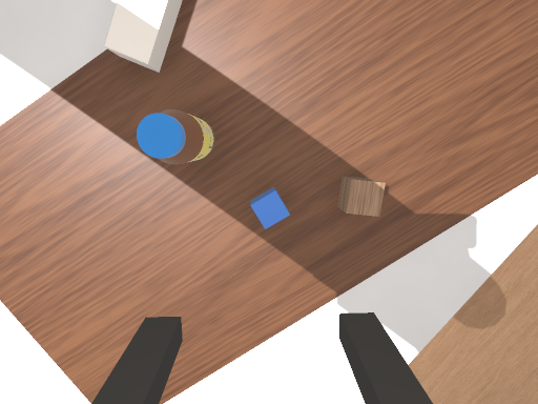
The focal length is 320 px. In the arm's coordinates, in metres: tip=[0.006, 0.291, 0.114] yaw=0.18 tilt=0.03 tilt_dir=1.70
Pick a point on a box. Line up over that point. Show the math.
Box: pixel (142, 31)
Spot straight below the gripper: (259, 216)
Gap right in the picture: about -0.103 m
Gap up in the picture: about 0.171 m
Picture right, in the arm's axes = (cos(yaw), sin(yaw)) = (cos(0.18), sin(0.18)) = (0.984, 0.179)
Picture up, in the arm's axes = (-sin(yaw), cos(yaw)) = (-0.179, 0.984)
Move = gap right * picture right + gap up * picture up = -0.103 * (0.984, 0.179) + 0.171 * (-0.179, 0.984) = (-0.132, 0.150) m
Goal = tip + move = (0.006, 0.291) + (-0.132, 0.150) = (-0.126, 0.441) m
Distance to move = sqrt((-0.132)^2 + 0.150^2) = 0.200 m
Lined up before the move (within 0.02 m)? 0.200 >= 0.02, so no
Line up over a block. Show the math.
Block: pixel (269, 207)
Spot straight below the gripper: (259, 216)
Gap right in the picture: about 0.010 m
Gap up in the picture: about 0.009 m
Picture right, in the arm's axes = (cos(yaw), sin(yaw)) = (cos(0.18), sin(0.18)) = (0.984, 0.179)
Picture up, in the arm's axes = (-sin(yaw), cos(yaw)) = (-0.179, 0.984)
Move = gap right * picture right + gap up * picture up = 0.010 * (0.984, 0.179) + 0.009 * (-0.179, 0.984) = (0.008, 0.011) m
Goal = tip + move = (0.006, 0.291) + (0.008, 0.011) = (0.014, 0.302) m
Distance to move = sqrt(0.008^2 + 0.011^2) = 0.014 m
Lined up before the move (within 0.02 m)? 0.014 < 0.02, so yes
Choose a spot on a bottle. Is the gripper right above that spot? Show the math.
Bottle: pixel (172, 137)
Spot straight below the gripper: (259, 216)
Gap right in the picture: about -0.058 m
Gap up in the picture: about 0.077 m
Picture right, in the arm's axes = (cos(yaw), sin(yaw)) = (cos(0.18), sin(0.18)) = (0.984, 0.179)
Picture up, in the arm's axes = (-sin(yaw), cos(yaw)) = (-0.179, 0.984)
Move = gap right * picture right + gap up * picture up = -0.058 * (0.984, 0.179) + 0.077 * (-0.179, 0.984) = (-0.071, 0.065) m
Goal = tip + move = (0.006, 0.291) + (-0.071, 0.065) = (-0.065, 0.356) m
Distance to move = sqrt((-0.071)^2 + 0.065^2) = 0.096 m
Lined up (within 0.02 m)? 0.096 >= 0.02, so no
